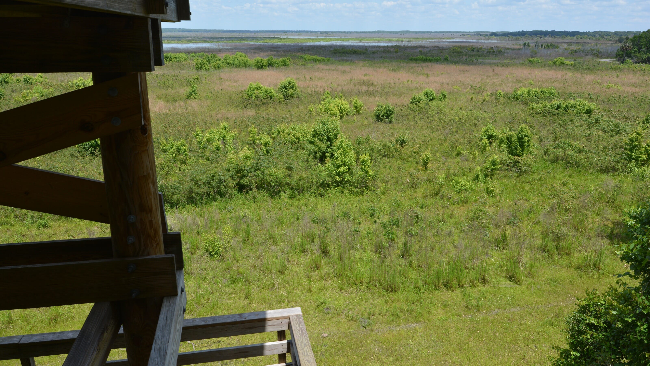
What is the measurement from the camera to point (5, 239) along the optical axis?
32.5 ft

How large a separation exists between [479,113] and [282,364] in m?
21.0

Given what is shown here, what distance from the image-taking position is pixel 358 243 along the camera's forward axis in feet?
31.7

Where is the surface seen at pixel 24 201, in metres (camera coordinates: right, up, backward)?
(-1.61, -0.10, -2.21)

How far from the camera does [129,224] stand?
2.04m

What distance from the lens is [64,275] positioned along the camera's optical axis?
198 centimetres

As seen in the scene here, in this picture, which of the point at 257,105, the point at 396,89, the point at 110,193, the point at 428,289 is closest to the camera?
the point at 110,193

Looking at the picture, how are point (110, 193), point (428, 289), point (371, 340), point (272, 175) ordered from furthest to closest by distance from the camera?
point (272, 175), point (428, 289), point (371, 340), point (110, 193)

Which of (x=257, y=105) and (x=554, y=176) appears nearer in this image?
(x=554, y=176)

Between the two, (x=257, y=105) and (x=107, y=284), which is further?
(x=257, y=105)

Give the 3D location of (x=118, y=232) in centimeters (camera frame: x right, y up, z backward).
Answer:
(-102, -25, -205)

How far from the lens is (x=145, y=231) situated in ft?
6.79

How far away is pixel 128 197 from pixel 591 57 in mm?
72308

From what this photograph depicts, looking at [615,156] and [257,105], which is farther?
[257,105]

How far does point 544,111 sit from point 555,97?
4.55 m

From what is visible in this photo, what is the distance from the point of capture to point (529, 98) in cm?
2569

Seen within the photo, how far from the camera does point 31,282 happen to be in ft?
6.40

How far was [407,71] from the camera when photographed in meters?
42.4

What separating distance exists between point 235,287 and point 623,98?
28273mm

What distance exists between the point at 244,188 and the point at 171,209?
2263mm

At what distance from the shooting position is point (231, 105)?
81.8 feet

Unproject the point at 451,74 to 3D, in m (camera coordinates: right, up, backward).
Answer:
(12.25, 10.51, -40.12)

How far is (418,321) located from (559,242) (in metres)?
4.66
